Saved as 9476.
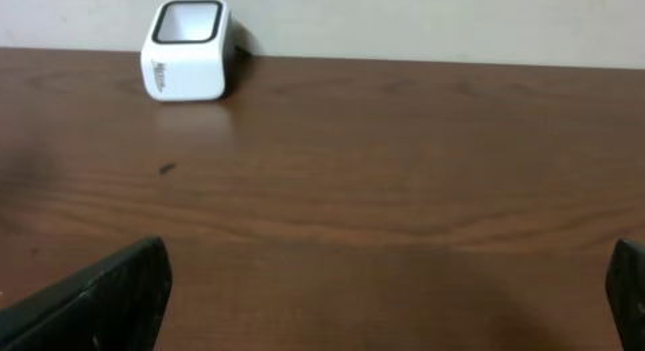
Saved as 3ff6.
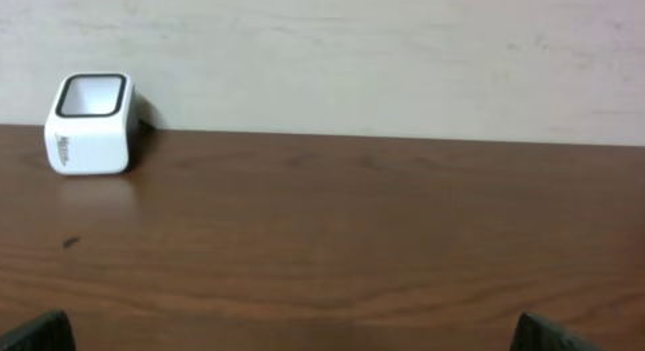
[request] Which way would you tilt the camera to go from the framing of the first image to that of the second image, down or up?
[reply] up
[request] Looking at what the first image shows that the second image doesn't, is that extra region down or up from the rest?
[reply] down
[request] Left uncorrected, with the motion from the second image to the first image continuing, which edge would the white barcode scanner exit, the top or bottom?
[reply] top
